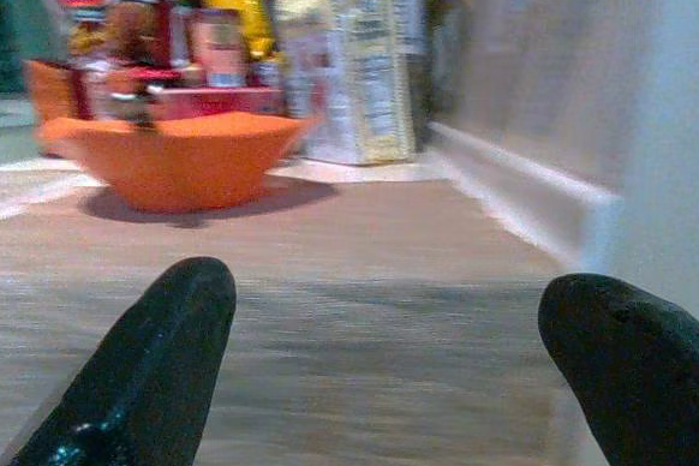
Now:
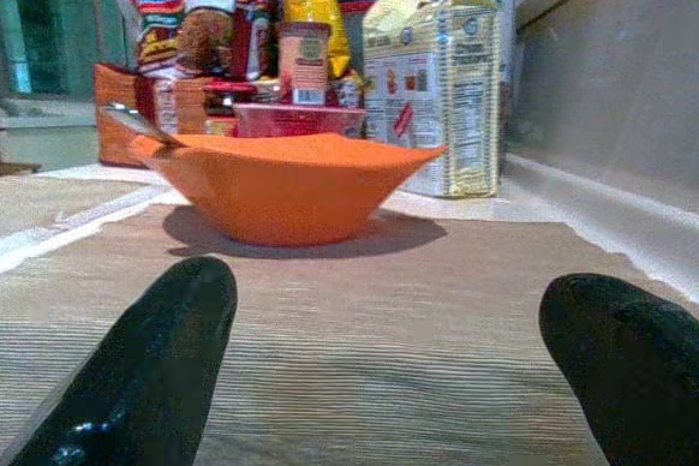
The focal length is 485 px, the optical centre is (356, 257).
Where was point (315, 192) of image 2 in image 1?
[188, 161]
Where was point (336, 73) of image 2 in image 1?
[256, 56]
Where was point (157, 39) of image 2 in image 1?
[87, 32]
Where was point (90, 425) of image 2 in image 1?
on the gripper
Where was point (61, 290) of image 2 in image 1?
out of view
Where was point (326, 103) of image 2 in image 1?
[243, 85]
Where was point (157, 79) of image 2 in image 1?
[86, 71]
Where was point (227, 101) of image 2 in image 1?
[151, 88]
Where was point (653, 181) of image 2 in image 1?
[508, 135]
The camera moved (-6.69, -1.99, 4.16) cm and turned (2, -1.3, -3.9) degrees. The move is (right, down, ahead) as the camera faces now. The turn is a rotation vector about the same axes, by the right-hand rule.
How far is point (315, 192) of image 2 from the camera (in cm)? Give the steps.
Match in image 1: (188, 161)
Lens distortion: small
With the camera's turn undone = (188, 161) rotated by (-2, 1.3, 3.9) degrees = (208, 168)
Parallax in x = 208 - 315 = -107 px
Pixels from centre = 208 - 356 = -148 px
Depth = (focal length * move right - pixels from centre * move ahead) / parallax = (485 * (-6.69) - (-148) * 4.16) / (-107) = (-3244.65 - (-615.68)) / (-107) = -2628.97 / (-107) = 24.6 cm
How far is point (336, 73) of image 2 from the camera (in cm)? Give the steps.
Match in image 1: (256, 56)
Lens distortion: small
With the camera's turn undone = (256, 56) rotated by (-2, 1.3, 3.9) degrees = (282, 71)
Parallax in x = 282 - 336 = -54 px
Pixels from centre = 282 - 356 = -74 px
Depth = (focal length * move right - pixels from centre * move ahead) / parallax = (485 * (-6.69) - (-74) * 4.16) / (-54) = (-3244.65 - (-307.84)) / (-54) = -2936.81 / (-54) = 54.4 cm
